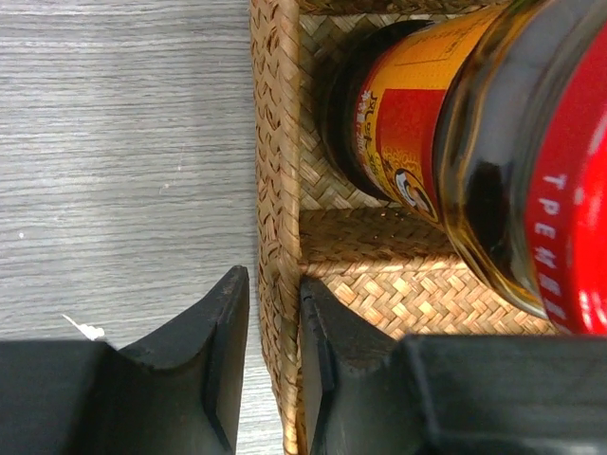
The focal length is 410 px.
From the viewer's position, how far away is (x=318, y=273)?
0.13m

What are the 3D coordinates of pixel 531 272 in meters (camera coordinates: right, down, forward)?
(0.037, 0.007, 0.069)

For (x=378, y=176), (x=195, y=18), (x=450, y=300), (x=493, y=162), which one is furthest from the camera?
(x=450, y=300)

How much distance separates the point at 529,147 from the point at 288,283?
0.08 m

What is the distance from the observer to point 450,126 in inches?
3.34

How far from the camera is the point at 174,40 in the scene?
0.503 feet

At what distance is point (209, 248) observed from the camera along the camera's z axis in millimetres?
181

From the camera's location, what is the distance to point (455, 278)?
0.680 feet

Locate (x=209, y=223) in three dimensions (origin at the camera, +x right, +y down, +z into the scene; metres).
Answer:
(-0.042, -0.002, 0.178)

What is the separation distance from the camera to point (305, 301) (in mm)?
116

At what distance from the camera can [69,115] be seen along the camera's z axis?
15.4 cm

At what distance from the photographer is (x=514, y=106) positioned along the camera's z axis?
69mm

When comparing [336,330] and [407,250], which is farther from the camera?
[407,250]

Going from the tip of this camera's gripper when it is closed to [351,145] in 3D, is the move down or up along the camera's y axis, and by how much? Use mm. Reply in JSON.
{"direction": "up", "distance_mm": 46}

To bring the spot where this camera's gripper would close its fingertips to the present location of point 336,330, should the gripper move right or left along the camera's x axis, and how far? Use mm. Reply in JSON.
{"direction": "right", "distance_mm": 19}

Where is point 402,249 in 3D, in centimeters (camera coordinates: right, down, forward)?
(3.3, 0.8, 14.2)

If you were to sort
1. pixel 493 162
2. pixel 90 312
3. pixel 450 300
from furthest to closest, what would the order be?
pixel 450 300 → pixel 90 312 → pixel 493 162

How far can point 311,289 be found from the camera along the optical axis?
0.398ft

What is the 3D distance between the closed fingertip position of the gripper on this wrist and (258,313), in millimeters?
53

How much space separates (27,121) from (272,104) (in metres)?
0.10

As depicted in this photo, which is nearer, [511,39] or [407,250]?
[511,39]

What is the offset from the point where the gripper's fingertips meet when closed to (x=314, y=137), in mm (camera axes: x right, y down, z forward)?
(16, -56, 24)

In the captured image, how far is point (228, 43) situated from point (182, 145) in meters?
0.04

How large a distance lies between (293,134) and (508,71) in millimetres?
54

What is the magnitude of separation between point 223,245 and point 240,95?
0.07 meters

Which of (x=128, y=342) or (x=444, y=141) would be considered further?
(x=128, y=342)

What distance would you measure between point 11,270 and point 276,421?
0.15 metres
